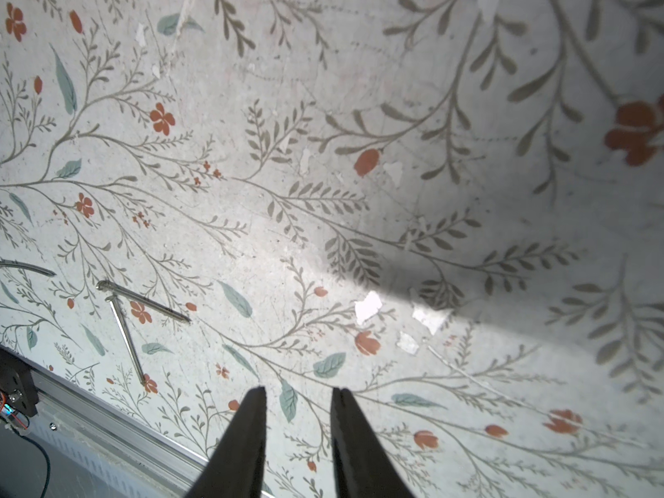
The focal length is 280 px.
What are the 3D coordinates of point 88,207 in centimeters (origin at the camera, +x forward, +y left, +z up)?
(16.3, 15.8, 2.5)

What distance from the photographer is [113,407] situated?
0.235 metres

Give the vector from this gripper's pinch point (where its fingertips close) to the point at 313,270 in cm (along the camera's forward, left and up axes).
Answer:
(4.0, 0.0, 3.9)

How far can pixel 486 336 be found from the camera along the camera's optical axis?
12.5cm

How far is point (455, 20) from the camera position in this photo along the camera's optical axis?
0.093 m

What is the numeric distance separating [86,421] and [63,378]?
48 millimetres

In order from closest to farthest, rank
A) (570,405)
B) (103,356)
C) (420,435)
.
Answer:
(570,405)
(420,435)
(103,356)

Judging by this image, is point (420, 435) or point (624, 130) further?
point (420, 435)

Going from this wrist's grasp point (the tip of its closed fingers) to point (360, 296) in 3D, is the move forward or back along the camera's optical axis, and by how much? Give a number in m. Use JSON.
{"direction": "forward", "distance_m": 0.038}

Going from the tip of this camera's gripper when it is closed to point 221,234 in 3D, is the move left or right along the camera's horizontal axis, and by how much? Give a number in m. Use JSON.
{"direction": "left", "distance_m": 0.049}

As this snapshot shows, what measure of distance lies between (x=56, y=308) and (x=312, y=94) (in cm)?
26.6

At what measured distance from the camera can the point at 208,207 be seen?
0.139 metres

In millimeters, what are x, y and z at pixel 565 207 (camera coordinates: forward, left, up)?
(103, -78, 13)

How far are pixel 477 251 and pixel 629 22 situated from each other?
0.071 meters

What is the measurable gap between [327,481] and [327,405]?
60 millimetres

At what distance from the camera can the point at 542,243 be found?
0.108 meters

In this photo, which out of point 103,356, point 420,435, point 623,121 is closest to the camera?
point 623,121

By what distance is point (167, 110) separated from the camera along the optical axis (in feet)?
0.418

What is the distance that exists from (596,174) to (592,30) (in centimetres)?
3.9

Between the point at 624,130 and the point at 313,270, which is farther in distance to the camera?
the point at 313,270

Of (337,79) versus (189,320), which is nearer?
(337,79)

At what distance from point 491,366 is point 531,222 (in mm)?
59

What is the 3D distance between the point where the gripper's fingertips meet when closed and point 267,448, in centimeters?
12.8

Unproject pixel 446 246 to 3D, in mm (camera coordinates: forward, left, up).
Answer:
(117, -44, 1)

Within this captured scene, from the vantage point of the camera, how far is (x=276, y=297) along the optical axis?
0.481ft

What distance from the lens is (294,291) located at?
143mm

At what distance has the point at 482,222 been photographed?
0.111 metres
